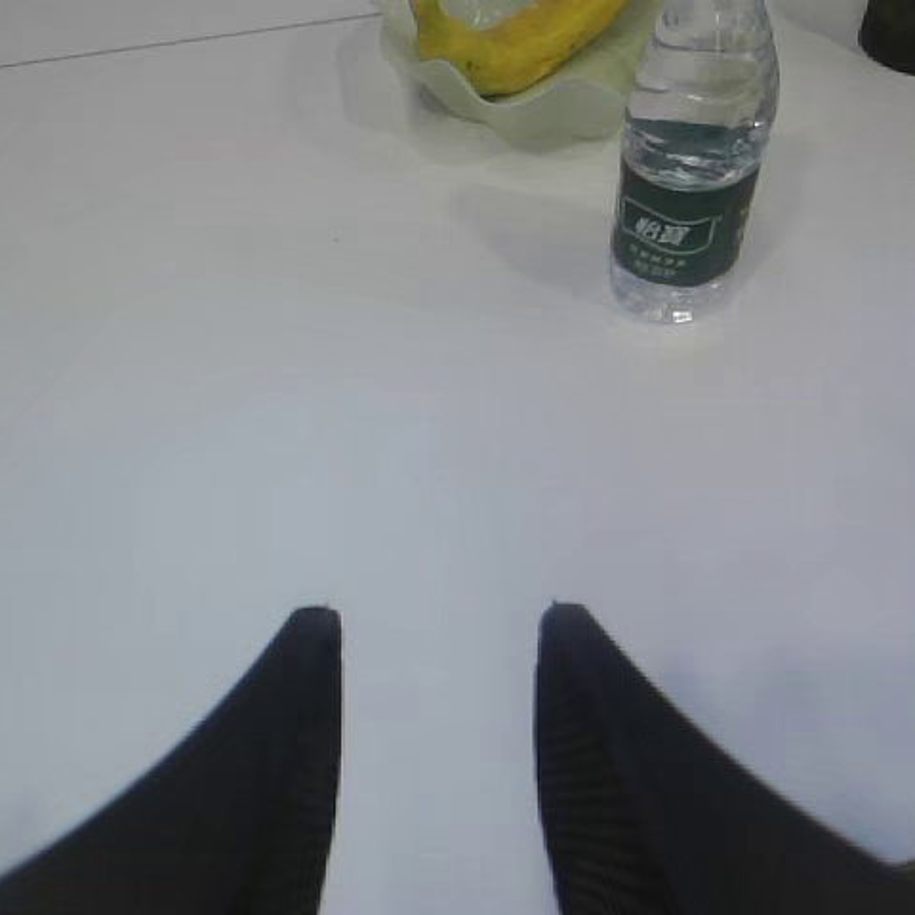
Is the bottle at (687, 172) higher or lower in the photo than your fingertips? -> higher
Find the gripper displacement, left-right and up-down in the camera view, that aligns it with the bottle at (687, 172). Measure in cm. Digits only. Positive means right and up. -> 10.5, 3.4
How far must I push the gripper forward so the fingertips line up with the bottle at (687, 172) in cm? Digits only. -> 30.2
